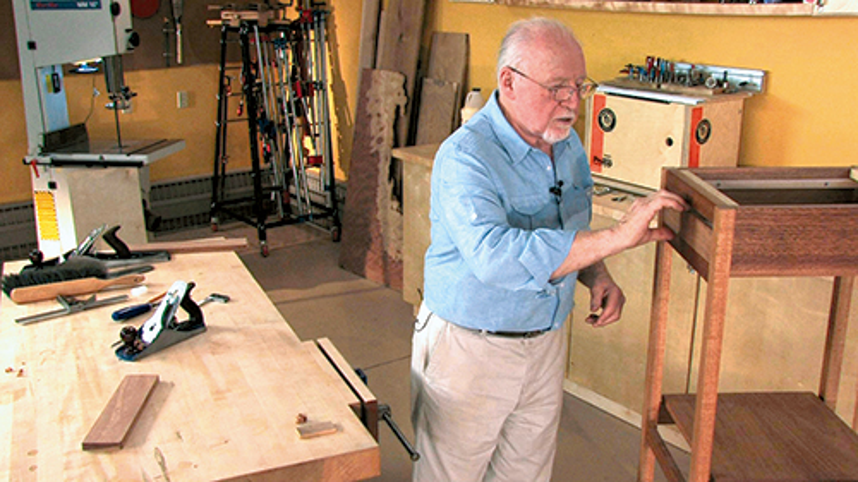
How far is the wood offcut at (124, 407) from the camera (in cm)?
179.0
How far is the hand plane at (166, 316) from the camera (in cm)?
215.4
